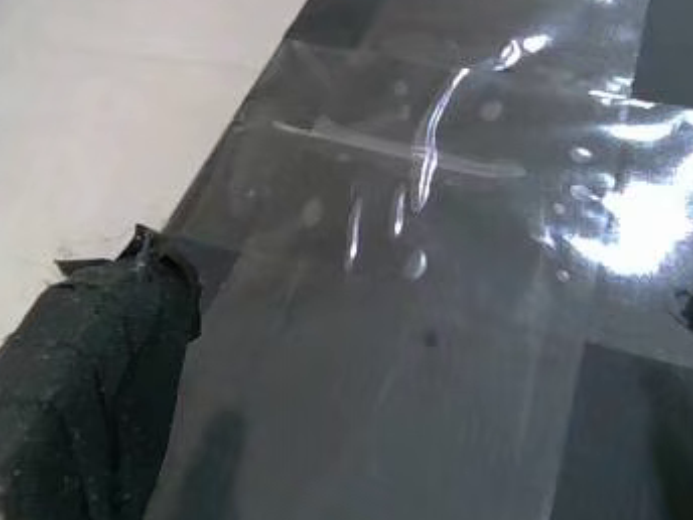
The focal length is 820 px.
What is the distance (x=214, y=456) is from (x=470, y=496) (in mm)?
44

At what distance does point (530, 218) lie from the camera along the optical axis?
17.1cm

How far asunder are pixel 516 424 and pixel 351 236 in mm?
52

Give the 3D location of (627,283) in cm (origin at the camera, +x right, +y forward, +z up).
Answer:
(5.5, 15.9, -0.5)

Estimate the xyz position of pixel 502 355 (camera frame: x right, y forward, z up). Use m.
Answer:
(0.029, 0.152, -0.017)

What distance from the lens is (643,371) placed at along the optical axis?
0.481ft

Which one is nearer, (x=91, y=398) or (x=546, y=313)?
(x=91, y=398)

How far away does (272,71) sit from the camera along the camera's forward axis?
0.21m

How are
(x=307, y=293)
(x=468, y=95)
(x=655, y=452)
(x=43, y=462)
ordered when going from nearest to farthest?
(x=43, y=462) < (x=655, y=452) < (x=307, y=293) < (x=468, y=95)

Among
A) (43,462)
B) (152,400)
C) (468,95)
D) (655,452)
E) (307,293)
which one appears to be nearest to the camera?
(43,462)

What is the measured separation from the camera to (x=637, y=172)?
17.7cm

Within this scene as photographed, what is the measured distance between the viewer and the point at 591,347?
5.93 inches

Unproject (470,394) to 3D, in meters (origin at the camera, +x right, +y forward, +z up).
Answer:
(0.022, 0.147, -0.024)

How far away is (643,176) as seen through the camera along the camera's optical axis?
0.18 m

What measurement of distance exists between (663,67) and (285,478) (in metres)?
0.14

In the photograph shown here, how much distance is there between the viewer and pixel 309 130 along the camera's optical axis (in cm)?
19.4

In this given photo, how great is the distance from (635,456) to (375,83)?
10.9cm

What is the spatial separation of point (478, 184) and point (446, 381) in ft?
0.16

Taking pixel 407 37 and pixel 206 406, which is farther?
pixel 407 37

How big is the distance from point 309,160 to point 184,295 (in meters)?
0.09

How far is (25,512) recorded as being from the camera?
0.215ft

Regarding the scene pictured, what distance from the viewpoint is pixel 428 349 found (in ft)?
0.50
